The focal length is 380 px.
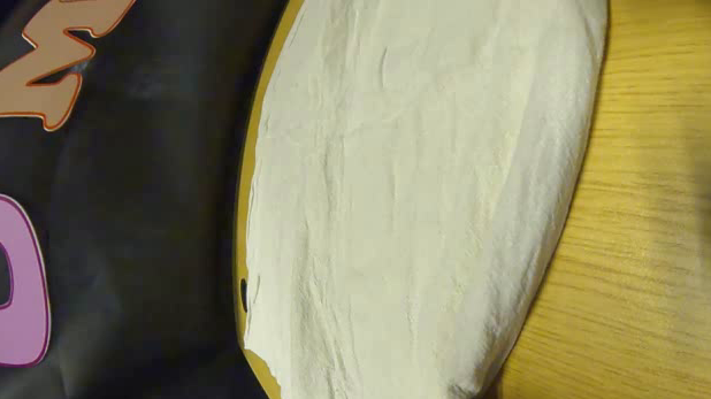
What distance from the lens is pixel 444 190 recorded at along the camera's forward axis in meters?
0.140

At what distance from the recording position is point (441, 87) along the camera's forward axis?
0.495 feet

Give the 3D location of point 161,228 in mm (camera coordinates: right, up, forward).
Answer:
(-313, -35, 526)

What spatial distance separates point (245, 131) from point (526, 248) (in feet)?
1.971

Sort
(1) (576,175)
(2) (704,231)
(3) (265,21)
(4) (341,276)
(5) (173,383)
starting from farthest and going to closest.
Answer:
1. (3) (265,21)
2. (5) (173,383)
3. (4) (341,276)
4. (1) (576,175)
5. (2) (704,231)

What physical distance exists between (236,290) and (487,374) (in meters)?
0.569

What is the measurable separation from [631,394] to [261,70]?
2.322 feet

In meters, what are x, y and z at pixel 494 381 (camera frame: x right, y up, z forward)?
(0.046, -0.074, 0.109)

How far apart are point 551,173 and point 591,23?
59 millimetres

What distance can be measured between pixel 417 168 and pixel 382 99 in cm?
5.8

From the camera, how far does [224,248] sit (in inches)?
23.95

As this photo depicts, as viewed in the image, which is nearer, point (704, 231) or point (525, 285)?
point (704, 231)

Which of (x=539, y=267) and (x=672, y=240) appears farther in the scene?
(x=539, y=267)

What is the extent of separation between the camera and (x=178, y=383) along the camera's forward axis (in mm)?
502

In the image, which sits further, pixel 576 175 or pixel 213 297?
pixel 213 297

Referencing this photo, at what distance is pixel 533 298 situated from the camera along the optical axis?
0.101 m

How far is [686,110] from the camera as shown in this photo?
6.3 centimetres

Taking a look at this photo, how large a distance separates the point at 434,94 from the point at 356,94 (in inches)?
2.92

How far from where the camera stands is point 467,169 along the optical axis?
13.1 cm

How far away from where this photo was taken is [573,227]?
92mm

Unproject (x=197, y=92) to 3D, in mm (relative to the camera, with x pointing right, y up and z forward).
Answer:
(-279, 208, 562)

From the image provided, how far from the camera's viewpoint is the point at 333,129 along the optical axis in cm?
23.9

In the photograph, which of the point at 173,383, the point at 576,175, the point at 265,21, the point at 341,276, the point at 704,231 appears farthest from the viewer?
the point at 265,21
